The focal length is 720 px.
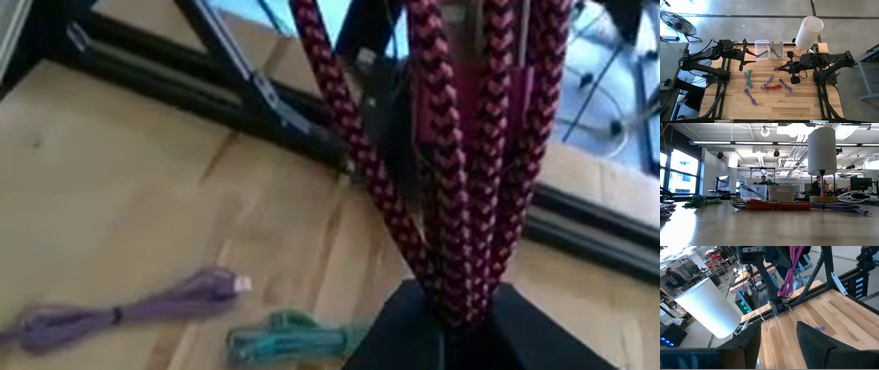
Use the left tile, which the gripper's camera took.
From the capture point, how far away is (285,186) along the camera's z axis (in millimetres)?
677

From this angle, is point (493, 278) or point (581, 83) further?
point (581, 83)

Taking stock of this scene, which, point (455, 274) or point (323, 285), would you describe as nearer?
point (455, 274)

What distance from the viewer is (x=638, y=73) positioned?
9.301ft

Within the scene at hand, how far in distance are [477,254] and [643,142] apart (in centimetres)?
263.2

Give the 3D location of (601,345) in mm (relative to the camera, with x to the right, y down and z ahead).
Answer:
(255, 150, 646)

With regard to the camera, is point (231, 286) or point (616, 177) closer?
point (231, 286)

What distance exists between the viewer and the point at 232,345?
1.730 feet

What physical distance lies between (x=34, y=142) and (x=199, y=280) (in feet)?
0.643

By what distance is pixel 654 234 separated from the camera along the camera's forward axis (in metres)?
0.758

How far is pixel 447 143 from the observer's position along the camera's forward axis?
3.37 inches

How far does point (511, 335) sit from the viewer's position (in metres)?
0.083

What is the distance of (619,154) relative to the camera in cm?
237.6

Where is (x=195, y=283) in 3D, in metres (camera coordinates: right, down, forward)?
(-0.102, 0.076, 0.564)

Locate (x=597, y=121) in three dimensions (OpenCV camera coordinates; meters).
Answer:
(0.962, -0.225, 2.482)

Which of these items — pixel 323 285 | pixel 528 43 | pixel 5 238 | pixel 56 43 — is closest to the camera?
pixel 528 43

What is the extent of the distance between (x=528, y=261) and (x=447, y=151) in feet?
2.105

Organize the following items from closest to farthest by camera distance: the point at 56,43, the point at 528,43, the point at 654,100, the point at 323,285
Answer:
the point at 528,43, the point at 323,285, the point at 56,43, the point at 654,100

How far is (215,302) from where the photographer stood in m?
0.560

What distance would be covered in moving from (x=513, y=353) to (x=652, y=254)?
74.0 cm

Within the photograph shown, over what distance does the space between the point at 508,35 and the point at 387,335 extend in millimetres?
39

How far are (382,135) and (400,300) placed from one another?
2.047ft

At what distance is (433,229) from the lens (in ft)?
0.298
